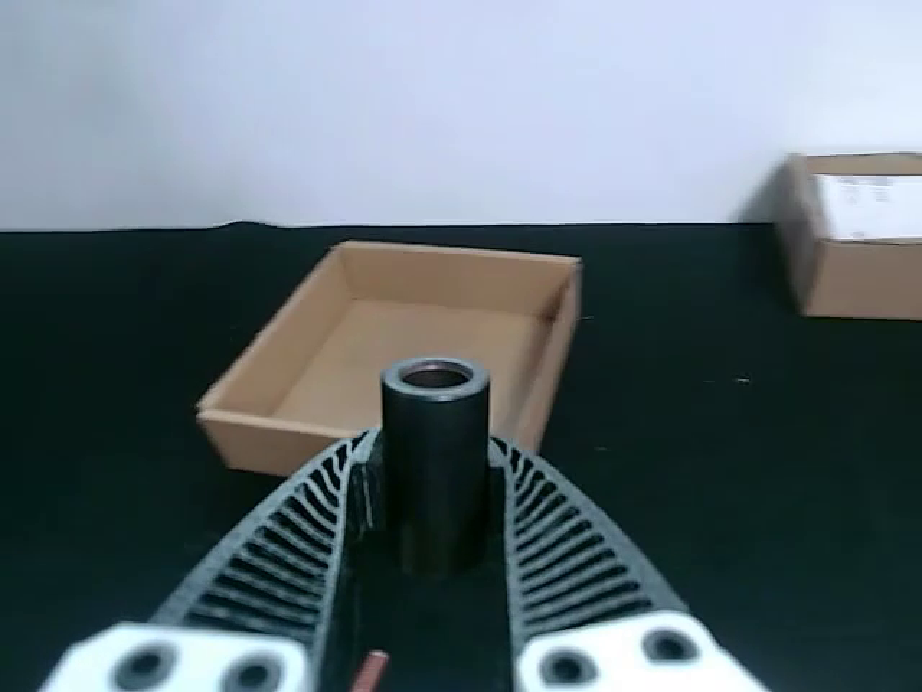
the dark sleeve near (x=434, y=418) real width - 1.9 cm
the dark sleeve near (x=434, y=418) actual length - 4.0 cm
